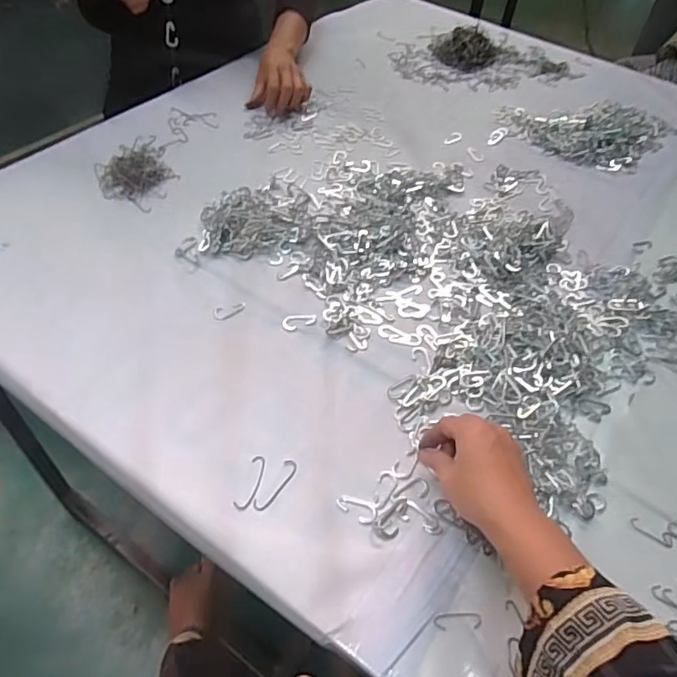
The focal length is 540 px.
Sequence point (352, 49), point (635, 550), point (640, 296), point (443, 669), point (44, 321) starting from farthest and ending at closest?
point (352, 49), point (640, 296), point (44, 321), point (635, 550), point (443, 669)

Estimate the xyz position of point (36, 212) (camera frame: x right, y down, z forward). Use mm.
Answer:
(-399, -167, 718)

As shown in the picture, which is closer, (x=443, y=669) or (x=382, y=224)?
(x=443, y=669)

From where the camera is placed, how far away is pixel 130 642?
1093 millimetres

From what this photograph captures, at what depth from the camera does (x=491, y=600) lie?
43.3cm

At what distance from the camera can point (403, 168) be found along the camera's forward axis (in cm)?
83.0

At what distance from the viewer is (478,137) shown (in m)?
0.912

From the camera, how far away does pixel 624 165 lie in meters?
0.876

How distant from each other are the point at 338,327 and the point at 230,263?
0.547 feet

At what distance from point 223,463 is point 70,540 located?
958mm

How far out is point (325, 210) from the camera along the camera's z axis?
746mm

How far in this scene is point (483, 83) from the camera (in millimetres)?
1055

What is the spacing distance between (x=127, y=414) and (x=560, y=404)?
16.98 inches

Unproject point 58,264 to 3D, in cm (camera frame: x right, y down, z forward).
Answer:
(-34.1, -9.0, 66.1)

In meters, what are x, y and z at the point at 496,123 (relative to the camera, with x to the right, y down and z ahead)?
(0.277, -0.377, 0.953)

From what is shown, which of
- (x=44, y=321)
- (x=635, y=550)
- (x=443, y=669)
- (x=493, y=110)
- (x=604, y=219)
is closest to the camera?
(x=443, y=669)

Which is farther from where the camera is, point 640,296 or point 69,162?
point 69,162

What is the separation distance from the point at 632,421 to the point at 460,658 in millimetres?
305

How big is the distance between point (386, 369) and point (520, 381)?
0.138 metres

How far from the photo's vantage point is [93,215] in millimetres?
718

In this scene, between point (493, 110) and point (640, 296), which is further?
point (493, 110)

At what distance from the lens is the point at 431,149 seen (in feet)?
2.890

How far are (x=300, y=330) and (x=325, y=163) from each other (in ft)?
1.116
